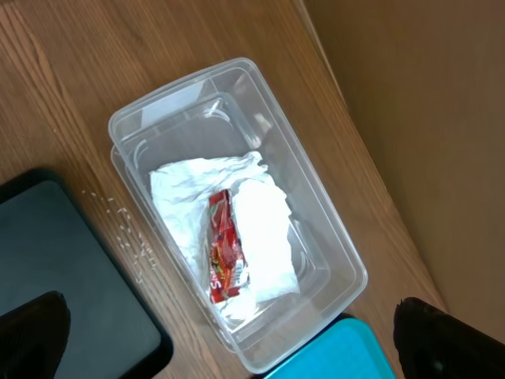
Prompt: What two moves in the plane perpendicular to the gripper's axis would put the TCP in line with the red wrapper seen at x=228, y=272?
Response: Go 0.6 cm to the left and 19.5 cm down.

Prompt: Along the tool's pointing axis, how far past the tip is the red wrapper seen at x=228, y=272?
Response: It's 25.4 cm.

